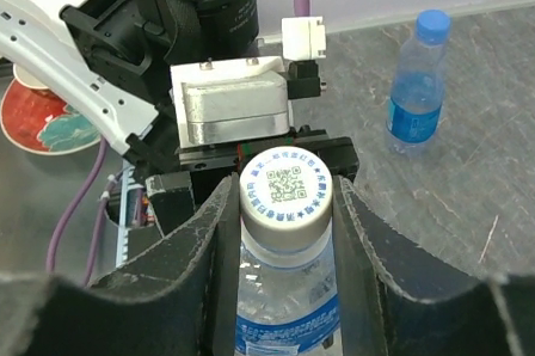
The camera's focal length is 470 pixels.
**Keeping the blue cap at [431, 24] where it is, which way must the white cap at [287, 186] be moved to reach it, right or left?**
right

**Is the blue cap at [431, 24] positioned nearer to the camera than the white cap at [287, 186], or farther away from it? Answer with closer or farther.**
farther

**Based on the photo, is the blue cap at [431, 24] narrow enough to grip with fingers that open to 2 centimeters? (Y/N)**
N

